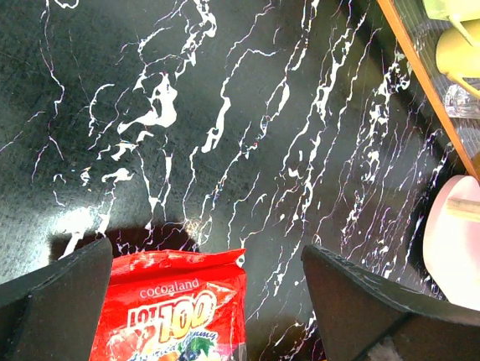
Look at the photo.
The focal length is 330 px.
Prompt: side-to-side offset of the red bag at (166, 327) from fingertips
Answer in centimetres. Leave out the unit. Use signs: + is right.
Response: -3.0

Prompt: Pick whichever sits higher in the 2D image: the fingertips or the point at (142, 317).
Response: the fingertips

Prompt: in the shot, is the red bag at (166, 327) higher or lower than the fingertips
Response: lower

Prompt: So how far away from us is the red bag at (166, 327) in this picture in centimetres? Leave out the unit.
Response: 22.4

